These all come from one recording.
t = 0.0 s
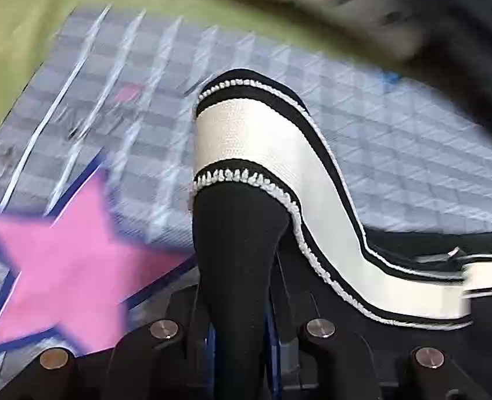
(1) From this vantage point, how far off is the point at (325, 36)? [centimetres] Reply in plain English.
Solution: The depth is 49.1cm.
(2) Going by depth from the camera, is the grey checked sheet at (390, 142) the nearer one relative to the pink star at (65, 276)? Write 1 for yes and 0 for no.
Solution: 0
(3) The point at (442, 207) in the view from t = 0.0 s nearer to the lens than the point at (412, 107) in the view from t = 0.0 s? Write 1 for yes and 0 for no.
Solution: 1
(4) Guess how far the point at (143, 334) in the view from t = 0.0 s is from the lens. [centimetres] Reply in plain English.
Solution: Roughly 7.9cm from the viewpoint.
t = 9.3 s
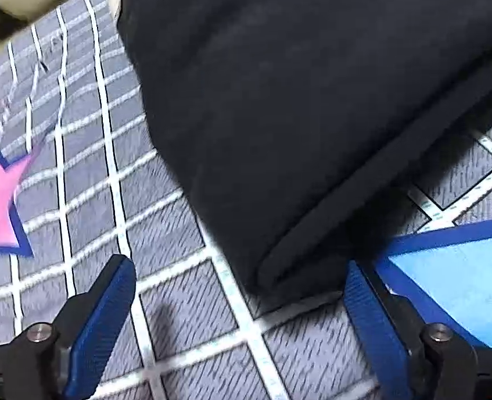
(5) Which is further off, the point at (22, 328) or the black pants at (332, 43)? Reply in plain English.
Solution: The point at (22, 328), it's more distant.
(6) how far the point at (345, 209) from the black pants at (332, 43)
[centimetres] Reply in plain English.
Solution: roughly 7.4cm
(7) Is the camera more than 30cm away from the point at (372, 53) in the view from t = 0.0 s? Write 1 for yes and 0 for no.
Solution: 1
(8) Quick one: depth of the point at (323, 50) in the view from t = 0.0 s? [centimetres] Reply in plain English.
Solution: Looks like 47.1cm.
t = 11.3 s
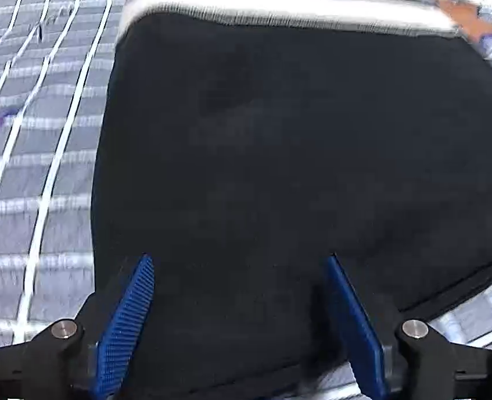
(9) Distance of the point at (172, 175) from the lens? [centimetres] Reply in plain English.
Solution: 16.2cm or so.
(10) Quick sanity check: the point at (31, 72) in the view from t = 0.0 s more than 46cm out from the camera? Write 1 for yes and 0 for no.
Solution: 0
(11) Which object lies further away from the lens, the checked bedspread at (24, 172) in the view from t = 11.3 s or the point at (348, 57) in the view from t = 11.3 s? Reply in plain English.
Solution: The point at (348, 57) in the view from t = 11.3 s, it's more distant.
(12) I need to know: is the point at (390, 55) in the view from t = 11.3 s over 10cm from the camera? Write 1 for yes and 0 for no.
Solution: 1
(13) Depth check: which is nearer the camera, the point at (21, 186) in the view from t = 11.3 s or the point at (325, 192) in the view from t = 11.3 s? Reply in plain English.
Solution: The closer one is the point at (325, 192) in the view from t = 11.3 s.
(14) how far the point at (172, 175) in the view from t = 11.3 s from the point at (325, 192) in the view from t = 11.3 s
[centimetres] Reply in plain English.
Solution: Close to 7.1cm.
